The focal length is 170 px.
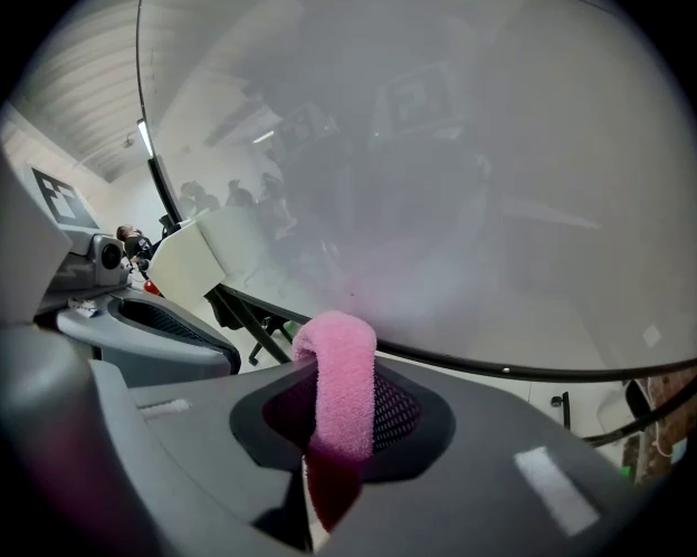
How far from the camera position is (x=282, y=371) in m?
0.078

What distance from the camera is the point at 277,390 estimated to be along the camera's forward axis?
2.44 inches

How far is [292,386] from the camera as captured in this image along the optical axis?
67 millimetres

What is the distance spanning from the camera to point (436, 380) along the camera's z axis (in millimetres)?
70

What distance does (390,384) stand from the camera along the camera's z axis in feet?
0.250

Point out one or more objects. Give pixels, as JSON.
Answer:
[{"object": "cloth", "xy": [342, 378]}]

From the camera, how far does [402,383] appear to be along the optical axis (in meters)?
0.073
